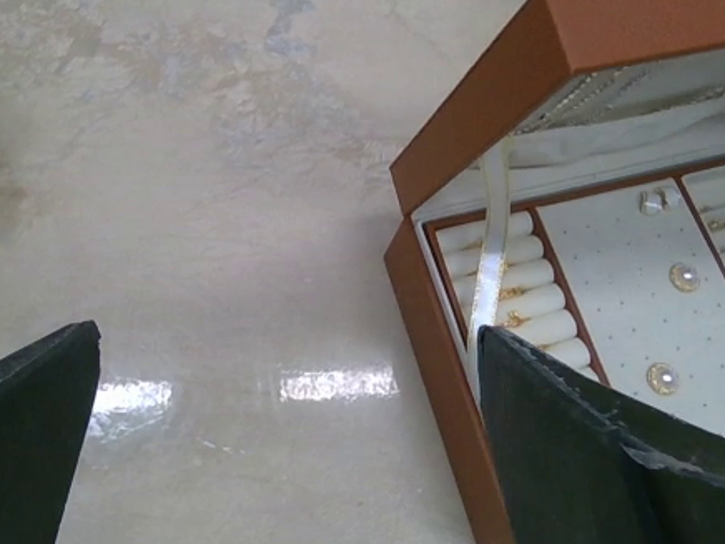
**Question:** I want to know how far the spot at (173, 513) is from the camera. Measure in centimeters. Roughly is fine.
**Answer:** 33 centimeters

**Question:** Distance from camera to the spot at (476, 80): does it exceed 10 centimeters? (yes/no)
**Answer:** yes

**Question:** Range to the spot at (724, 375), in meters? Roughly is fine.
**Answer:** 0.34 meters

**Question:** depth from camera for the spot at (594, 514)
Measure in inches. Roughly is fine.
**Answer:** 4 inches

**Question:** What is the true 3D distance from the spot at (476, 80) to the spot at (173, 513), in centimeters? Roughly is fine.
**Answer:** 25 centimeters

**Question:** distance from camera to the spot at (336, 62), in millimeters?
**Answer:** 432 millimeters

